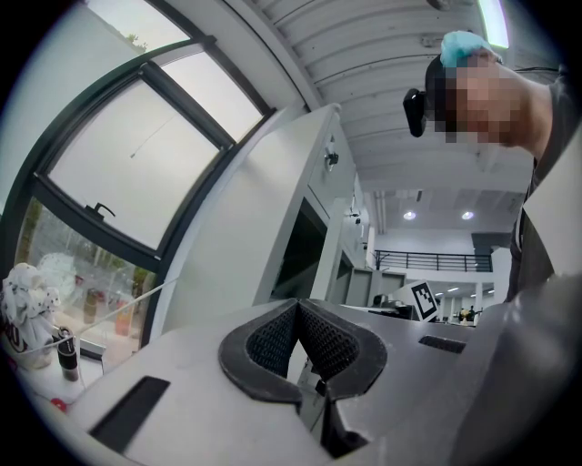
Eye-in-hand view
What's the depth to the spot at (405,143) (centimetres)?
Depth: 117.9 cm.
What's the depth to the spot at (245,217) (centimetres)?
Depth: 28.8 cm.
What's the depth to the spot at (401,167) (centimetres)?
Depth: 142.1 cm.
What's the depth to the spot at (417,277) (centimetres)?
Depth: 450.0 cm.
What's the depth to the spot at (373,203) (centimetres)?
Depth: 478.8 cm.
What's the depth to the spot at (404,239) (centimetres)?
Depth: 525.7 cm.
